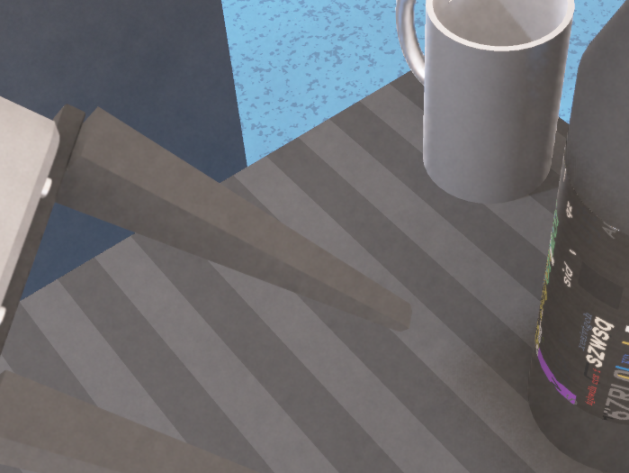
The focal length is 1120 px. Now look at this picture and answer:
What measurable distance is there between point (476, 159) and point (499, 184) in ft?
0.07

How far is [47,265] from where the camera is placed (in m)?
0.99

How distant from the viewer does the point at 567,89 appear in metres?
1.48

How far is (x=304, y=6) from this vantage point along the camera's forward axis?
5.332ft

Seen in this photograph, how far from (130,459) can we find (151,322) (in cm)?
27.8

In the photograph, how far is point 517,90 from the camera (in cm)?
51.1

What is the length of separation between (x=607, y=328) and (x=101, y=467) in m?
0.21

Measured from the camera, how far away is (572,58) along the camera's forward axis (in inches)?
59.85

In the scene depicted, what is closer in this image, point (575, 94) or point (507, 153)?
point (575, 94)

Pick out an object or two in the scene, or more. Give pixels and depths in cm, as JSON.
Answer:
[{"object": "mug", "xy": [487, 86], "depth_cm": 50.9}]

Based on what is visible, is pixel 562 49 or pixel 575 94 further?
pixel 562 49

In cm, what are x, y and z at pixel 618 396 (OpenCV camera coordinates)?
(11.6, 6.1, 42.8)

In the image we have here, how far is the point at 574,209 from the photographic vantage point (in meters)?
0.38

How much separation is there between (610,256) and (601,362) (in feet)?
0.20

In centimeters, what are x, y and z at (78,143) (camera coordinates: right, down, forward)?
(-6.0, -2.3, 28.1)

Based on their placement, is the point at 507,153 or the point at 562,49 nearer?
the point at 562,49

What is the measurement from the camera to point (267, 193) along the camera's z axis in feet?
1.92

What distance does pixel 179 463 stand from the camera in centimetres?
26.8
